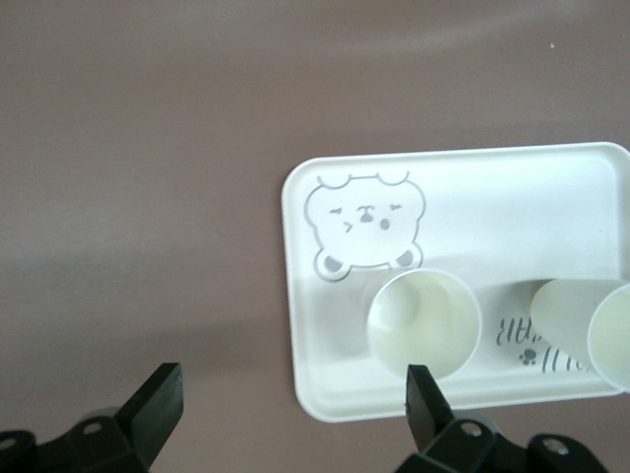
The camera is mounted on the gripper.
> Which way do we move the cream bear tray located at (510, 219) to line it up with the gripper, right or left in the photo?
left
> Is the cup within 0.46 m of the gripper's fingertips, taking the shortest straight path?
yes
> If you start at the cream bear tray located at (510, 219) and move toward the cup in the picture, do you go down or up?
down
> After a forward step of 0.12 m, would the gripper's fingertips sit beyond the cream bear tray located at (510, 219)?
no
